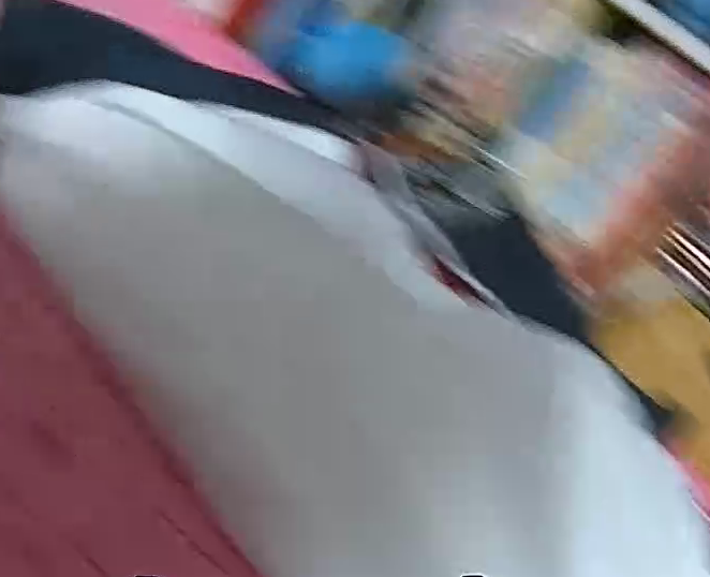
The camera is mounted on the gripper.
Operator: From this vantage point, how far off is pixel x=1, y=349, in centimetres? Number only.
Robot: 20.5
Operator: Which of the two, pixel x=620, y=33 or pixel x=97, y=420, is further from the camera?
Robot: pixel x=620, y=33
Operator: Looking at this photo, what's the depth of pixel x=49, y=302, in centimetres? Number only.
Robot: 23.4
Operator: Looking at this photo, what's the depth of pixel x=164, y=431, in centimetres? Number only.
Robot: 21.7
Operator: what is distance of pixel x=608, y=154 to the camera
[centimetres] Number only.
Robot: 58.9
Operator: What's the depth to pixel x=568, y=254, in centimetres? Number only.
Robot: 58.1
Operator: If you measured straight from pixel x=1, y=349 to pixel x=97, y=420 with a ruler, what would you get, in centimetres? Number only.
Robot: 3.4
